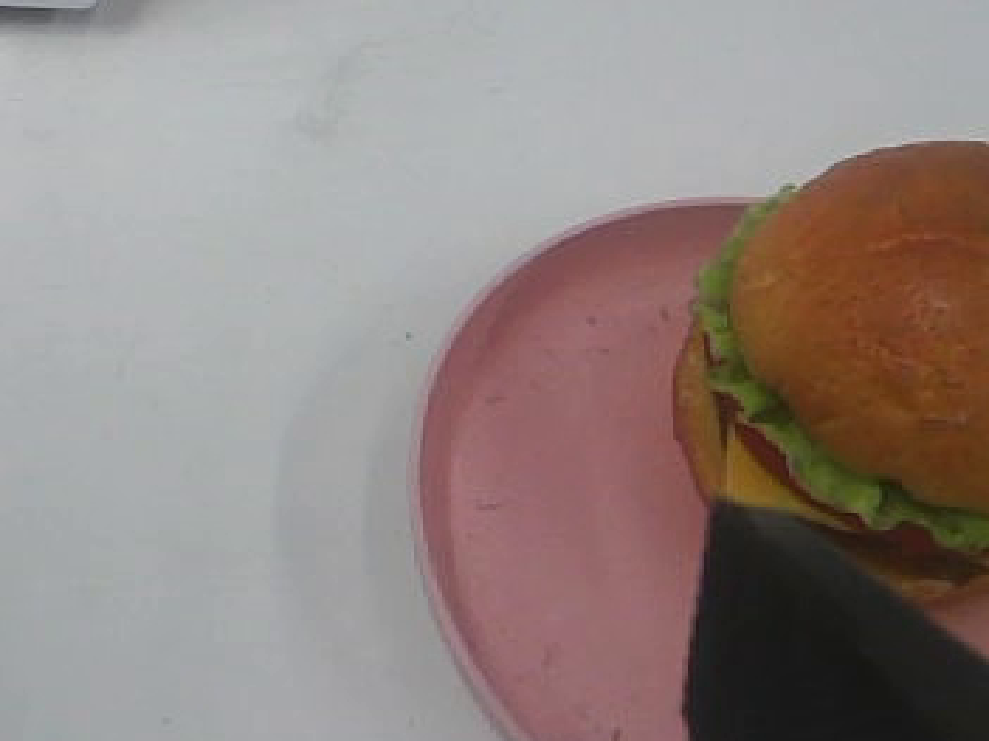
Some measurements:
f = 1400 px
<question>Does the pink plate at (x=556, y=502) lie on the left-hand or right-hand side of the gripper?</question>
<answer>right</answer>
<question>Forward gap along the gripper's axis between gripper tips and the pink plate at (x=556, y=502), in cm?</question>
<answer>about 24.3 centimetres</answer>
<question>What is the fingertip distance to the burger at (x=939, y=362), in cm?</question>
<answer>about 24.1 centimetres</answer>
